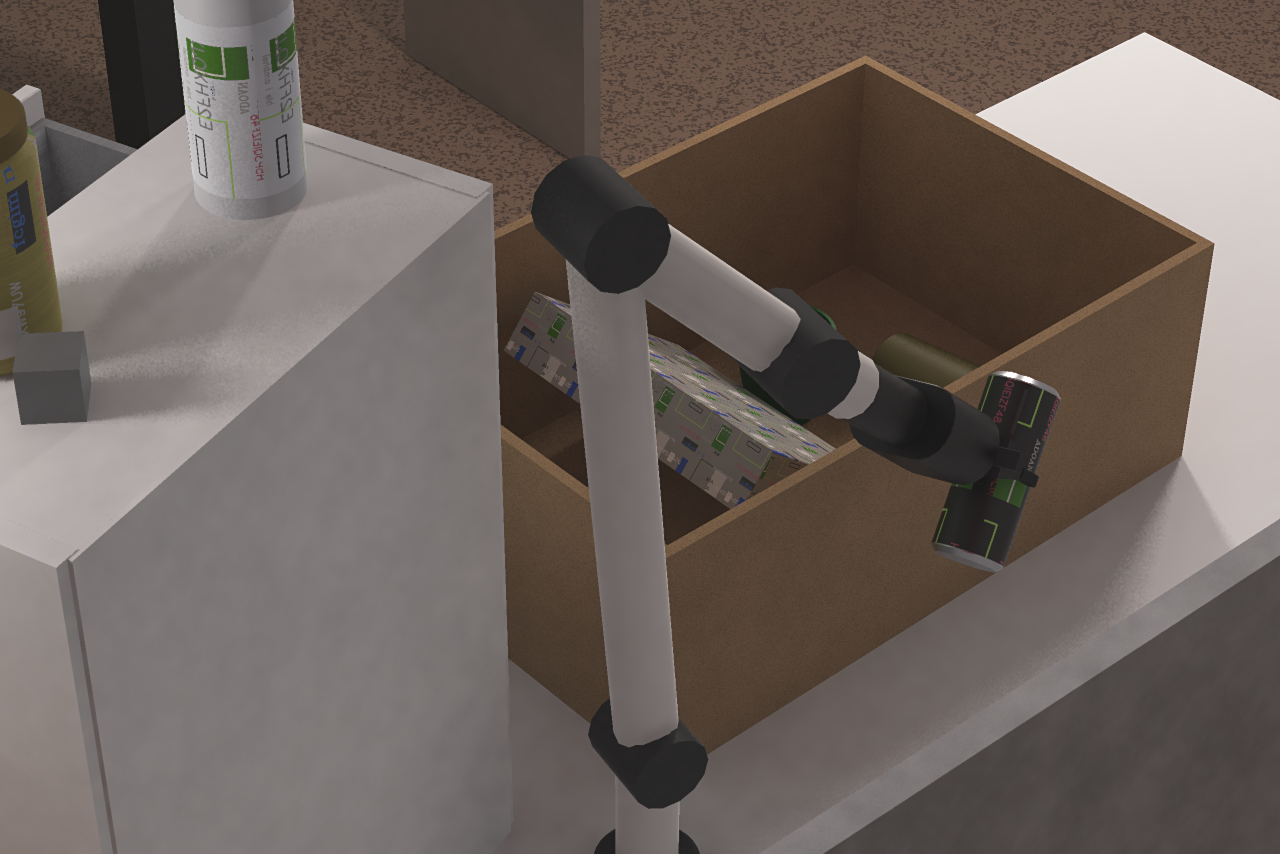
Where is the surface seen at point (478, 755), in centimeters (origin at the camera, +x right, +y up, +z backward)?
(-11.3, -23.1, -198.5)

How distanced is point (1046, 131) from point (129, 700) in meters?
1.539

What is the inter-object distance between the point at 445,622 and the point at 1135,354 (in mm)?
707

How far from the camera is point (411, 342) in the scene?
5.609 ft

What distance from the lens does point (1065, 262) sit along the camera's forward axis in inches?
95.75

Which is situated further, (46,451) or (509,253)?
(509,253)

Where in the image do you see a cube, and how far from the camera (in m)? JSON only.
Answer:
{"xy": [52, 377], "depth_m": 1.534}

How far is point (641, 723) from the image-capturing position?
1.898 meters

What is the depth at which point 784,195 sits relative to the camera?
2536mm

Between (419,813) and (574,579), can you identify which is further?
(574,579)

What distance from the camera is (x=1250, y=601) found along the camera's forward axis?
153.9 cm

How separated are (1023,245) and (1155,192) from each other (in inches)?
13.85

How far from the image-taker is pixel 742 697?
7.015 feet

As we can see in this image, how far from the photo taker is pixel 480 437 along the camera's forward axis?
1832 millimetres

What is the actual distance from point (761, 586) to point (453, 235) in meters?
0.482

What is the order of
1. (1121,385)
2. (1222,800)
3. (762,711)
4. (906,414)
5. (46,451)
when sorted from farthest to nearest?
(1121,385) → (762,711) → (906,414) → (1222,800) → (46,451)

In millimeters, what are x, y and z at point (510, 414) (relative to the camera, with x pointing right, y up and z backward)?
(-111, 11, -2419)

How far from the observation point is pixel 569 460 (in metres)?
2.421
